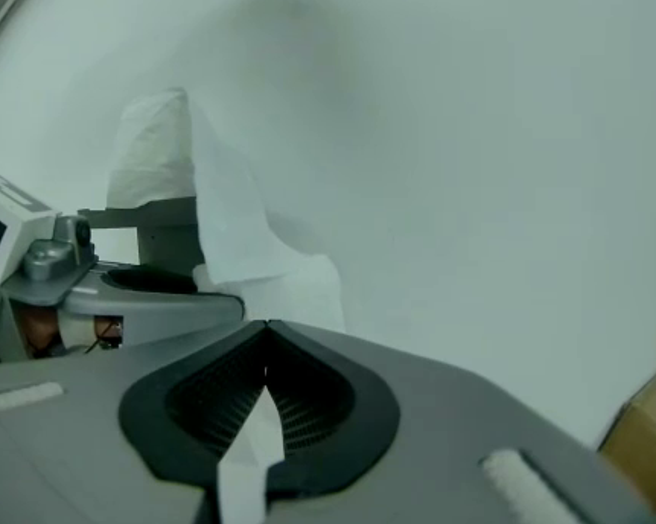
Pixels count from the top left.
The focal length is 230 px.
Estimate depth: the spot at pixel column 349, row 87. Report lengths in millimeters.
~194 mm
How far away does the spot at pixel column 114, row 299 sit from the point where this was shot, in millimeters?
~91 mm
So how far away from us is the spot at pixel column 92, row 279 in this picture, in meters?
~0.096 m
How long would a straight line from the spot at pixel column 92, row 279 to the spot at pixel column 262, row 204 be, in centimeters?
~16.3 cm
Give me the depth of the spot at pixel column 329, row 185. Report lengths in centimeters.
~21.6 cm
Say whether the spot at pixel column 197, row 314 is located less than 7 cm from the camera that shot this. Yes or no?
no
